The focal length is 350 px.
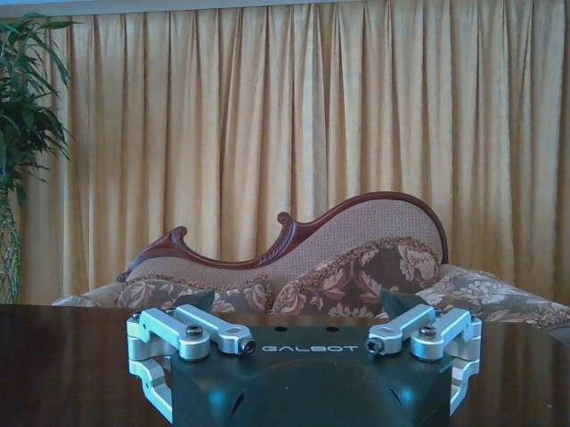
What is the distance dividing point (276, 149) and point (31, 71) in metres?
1.48

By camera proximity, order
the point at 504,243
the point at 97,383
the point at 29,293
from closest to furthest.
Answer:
the point at 97,383, the point at 504,243, the point at 29,293

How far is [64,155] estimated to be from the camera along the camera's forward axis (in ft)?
7.99

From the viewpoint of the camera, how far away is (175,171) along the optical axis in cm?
240.8

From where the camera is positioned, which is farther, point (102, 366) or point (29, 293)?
point (29, 293)

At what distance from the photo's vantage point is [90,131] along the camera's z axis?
2.43 m

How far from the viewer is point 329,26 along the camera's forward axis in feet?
7.56

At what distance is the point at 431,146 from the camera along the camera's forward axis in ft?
7.39

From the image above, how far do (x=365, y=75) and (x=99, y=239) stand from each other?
2.14 metres

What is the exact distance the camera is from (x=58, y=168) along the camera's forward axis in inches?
96.32

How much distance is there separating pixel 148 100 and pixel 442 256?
82.53 inches

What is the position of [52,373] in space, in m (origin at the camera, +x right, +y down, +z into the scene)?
(-0.264, 0.182, 0.399)

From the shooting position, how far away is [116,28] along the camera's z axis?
2.40 metres

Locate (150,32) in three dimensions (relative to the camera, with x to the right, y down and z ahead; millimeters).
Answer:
(-903, -1267, 2383)

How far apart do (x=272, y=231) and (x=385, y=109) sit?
1097mm

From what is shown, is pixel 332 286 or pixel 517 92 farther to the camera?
pixel 517 92

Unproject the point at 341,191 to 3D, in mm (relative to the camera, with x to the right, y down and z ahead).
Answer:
(401, -161, 2317)

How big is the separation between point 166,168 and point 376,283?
1.64m

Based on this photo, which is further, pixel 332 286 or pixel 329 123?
pixel 329 123

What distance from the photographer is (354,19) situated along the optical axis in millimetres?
2272

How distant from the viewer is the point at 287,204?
230.5 cm

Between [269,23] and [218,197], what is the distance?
1211 millimetres

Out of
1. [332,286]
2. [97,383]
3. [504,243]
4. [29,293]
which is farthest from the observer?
[29,293]
